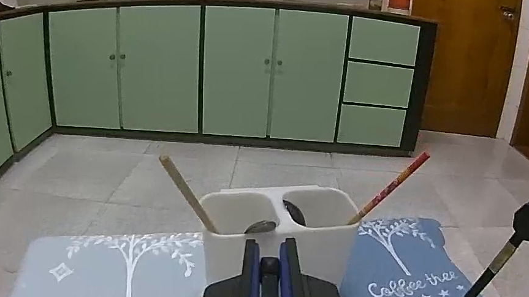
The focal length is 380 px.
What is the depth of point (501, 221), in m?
1.496
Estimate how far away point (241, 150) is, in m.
2.016
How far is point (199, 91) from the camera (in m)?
1.947
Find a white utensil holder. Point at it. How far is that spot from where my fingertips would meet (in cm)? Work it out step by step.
Where the fingertips would meet: at (268, 250), depth ≈ 13.1 cm
White utensil holder: at (324, 243), depth ≈ 33.8 cm
Forward = object depth - fingertip depth = 33.8 - 13.1 = 20.7 cm
Right of the fingertips ≈ 5.1 cm
Down from the fingertips ≈ 4.9 cm
Straight-line distance = √(forward² + right² + down²) = √(20.7² + 5.1² + 4.9²) = 21.9 cm
